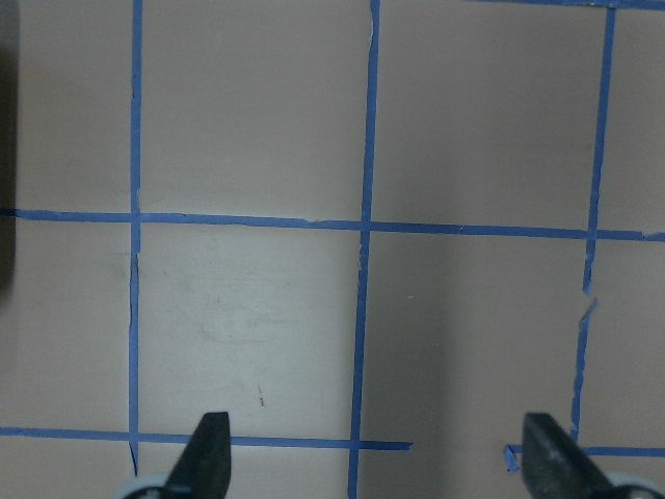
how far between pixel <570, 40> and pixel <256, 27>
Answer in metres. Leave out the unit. 0.325
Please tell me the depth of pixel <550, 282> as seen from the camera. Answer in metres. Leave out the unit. 0.520
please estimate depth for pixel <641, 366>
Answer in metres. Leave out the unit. 0.530
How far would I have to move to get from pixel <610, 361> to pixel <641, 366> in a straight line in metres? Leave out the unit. 0.036
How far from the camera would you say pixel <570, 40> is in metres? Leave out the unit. 0.498
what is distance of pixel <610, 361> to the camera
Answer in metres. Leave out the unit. 0.528
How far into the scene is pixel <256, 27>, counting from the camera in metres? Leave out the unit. 0.492
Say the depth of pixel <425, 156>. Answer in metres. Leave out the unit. 0.506
